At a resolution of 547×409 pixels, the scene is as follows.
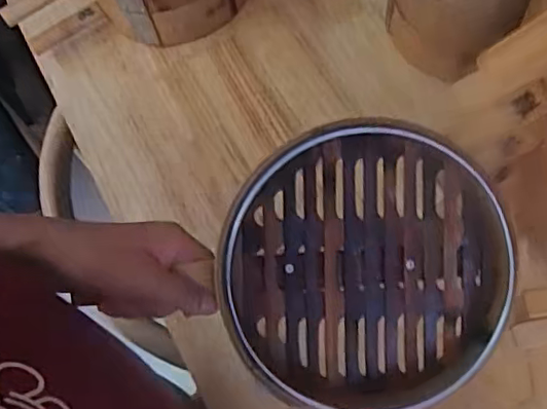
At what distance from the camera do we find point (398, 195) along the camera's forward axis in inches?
16.35

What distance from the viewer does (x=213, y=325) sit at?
0.65 meters

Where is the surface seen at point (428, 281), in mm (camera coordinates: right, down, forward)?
(110, 55, 416)

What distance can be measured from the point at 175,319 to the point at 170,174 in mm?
175

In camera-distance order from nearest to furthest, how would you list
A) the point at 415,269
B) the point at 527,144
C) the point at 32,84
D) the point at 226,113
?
the point at 415,269, the point at 527,144, the point at 226,113, the point at 32,84

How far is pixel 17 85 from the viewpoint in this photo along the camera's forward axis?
143.9 centimetres

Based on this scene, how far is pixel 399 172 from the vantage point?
1.356 feet

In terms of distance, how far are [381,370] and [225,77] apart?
17.76 inches

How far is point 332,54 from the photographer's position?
81.7 centimetres

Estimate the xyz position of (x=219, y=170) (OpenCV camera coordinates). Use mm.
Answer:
(-60, -38, 722)

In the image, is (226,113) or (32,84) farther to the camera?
(32,84)

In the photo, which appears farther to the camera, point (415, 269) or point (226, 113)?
point (226, 113)

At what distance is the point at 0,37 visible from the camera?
140.9 cm

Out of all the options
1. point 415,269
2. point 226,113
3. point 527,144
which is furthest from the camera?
point 226,113

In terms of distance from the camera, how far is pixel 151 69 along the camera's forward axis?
754mm

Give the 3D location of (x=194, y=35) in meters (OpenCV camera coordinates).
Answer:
(-0.092, -0.204, 0.770)

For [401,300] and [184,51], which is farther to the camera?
[184,51]

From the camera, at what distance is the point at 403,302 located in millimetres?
418

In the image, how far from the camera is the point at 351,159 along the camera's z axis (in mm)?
411

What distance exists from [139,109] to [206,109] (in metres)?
0.08

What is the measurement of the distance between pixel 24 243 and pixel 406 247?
245 millimetres

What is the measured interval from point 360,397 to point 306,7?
0.53m

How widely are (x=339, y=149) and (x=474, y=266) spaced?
0.13 m
